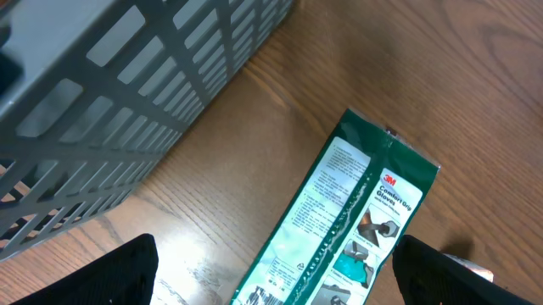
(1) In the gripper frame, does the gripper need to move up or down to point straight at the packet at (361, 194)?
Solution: down
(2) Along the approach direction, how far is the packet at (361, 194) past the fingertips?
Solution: 8.0 inches
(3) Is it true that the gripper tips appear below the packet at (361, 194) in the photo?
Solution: yes
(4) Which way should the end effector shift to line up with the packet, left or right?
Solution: right
